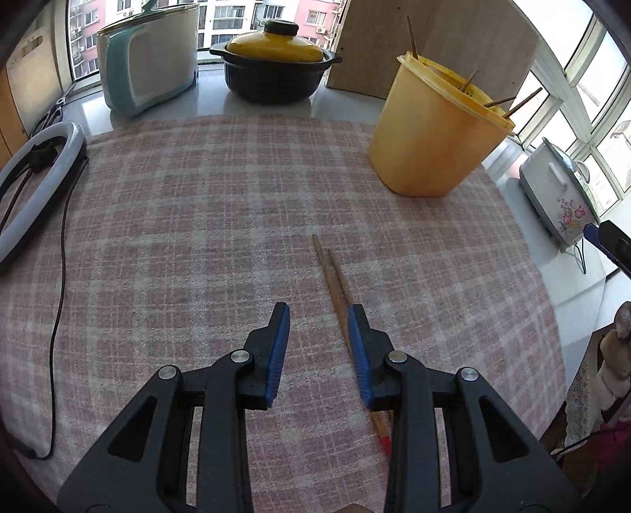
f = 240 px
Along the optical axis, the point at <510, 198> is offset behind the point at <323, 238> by 170 millimeters.
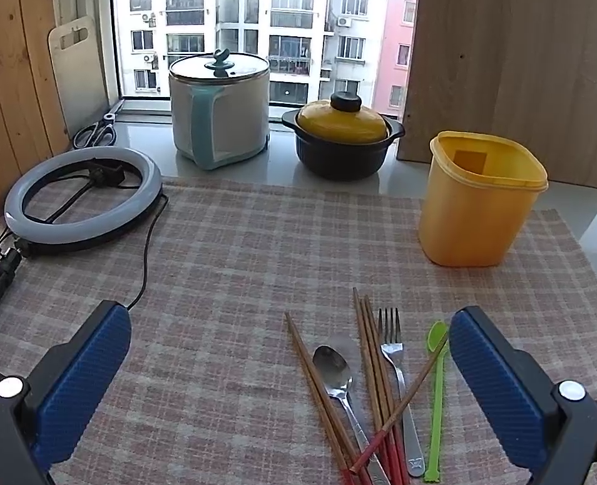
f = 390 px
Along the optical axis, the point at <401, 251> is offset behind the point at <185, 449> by 209 millimeters.
